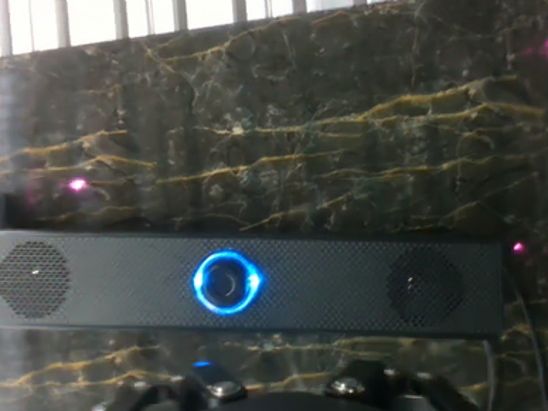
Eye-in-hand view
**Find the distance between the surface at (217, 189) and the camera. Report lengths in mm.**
422 millimetres

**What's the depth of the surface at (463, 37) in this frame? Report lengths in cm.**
40.3 centimetres

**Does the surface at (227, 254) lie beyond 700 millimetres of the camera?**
no

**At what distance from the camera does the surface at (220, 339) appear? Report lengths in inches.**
16.8 inches

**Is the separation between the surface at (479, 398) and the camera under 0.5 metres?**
yes

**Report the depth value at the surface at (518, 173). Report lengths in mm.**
404 millimetres

